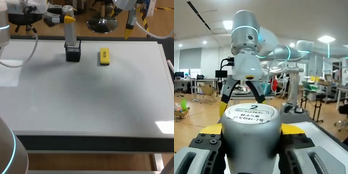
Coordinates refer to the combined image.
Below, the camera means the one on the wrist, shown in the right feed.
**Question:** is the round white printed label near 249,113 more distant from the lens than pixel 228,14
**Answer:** No

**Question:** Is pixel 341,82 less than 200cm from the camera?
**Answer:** No

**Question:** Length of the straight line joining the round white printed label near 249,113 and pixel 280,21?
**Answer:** The distance is about 3174mm.

